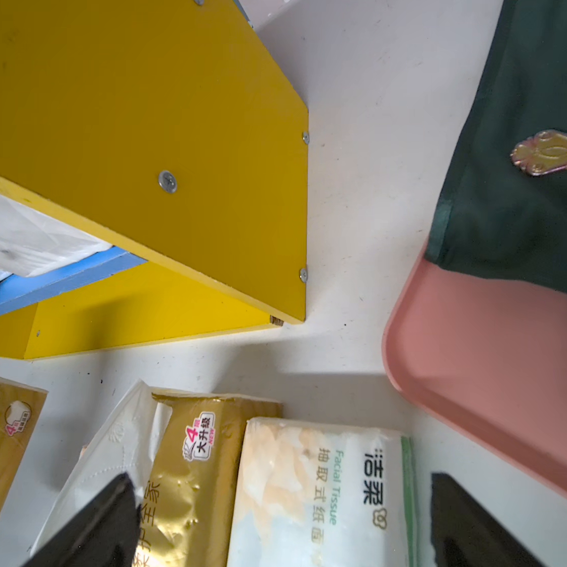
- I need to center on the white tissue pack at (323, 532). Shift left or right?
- Looks like right.
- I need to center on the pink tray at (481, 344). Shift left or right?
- Looks like right.
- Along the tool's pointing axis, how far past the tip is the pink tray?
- About 9.7 cm.
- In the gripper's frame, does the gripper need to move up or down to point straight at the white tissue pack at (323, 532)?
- Move the gripper down.
